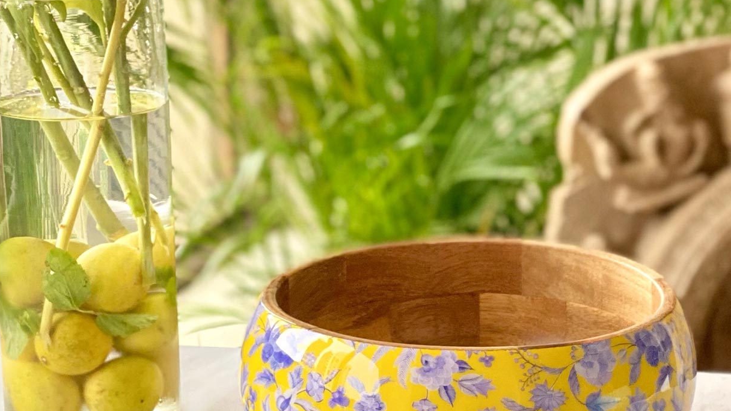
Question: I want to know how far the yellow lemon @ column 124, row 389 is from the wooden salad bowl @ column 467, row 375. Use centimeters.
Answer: 25.8 centimeters

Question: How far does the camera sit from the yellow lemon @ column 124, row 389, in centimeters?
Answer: 116.9 centimeters

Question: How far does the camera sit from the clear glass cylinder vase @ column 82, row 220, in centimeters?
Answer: 114.8 centimeters

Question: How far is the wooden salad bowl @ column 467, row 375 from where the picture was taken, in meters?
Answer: 1.004 meters

